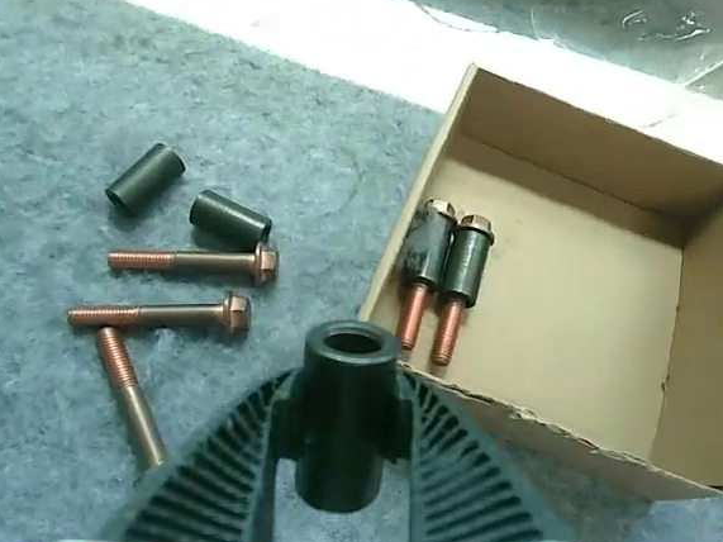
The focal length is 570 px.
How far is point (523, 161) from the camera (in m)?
0.312
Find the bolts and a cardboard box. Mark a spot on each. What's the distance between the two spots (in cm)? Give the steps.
Bolts: pixel (172, 312), depth ≈ 24.3 cm
Cardboard box: pixel (703, 340), depth ≈ 25.5 cm
Gap in the image plane ≈ 23.2 cm
Depth gap = 25.5 − 24.3 = 1.2 cm
Straight-line distance = √(gap in the image plane² + depth gap²) = √(23.2² + 1.2²) = 23.2 cm
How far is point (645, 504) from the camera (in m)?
0.247
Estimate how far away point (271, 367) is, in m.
0.248
